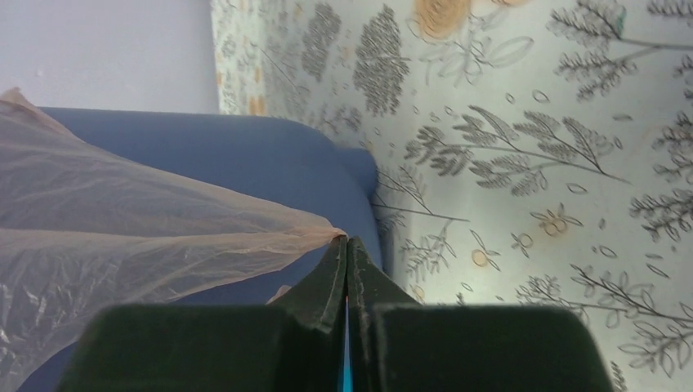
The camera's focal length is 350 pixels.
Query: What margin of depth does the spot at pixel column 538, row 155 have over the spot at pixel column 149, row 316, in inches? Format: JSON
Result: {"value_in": 4.1}
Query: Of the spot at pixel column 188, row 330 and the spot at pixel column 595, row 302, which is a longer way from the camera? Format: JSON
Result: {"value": "spot at pixel column 595, row 302"}
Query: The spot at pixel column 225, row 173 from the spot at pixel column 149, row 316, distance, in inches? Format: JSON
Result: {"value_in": 6.3}
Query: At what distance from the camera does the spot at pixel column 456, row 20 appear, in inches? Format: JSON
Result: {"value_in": 6.4}
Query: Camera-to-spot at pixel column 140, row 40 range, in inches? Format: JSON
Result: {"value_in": 24.9}
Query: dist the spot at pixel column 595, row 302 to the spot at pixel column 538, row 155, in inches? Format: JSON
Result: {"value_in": 2.3}
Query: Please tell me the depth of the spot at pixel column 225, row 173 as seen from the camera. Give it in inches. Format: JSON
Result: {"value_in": 7.3}
